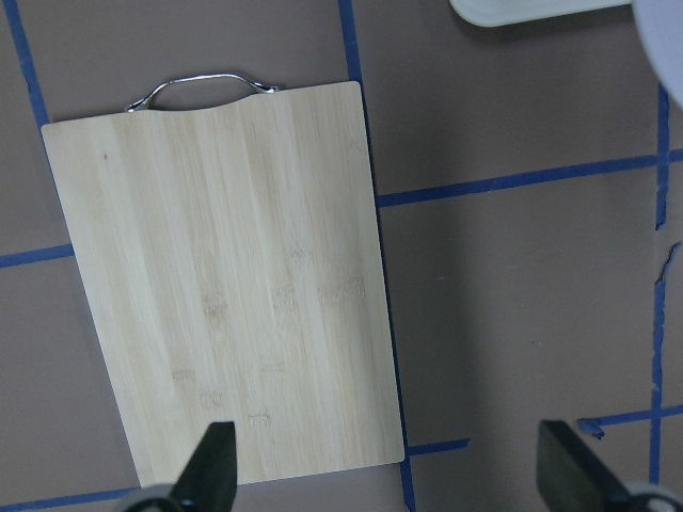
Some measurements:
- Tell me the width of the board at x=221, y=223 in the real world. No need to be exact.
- 240 mm
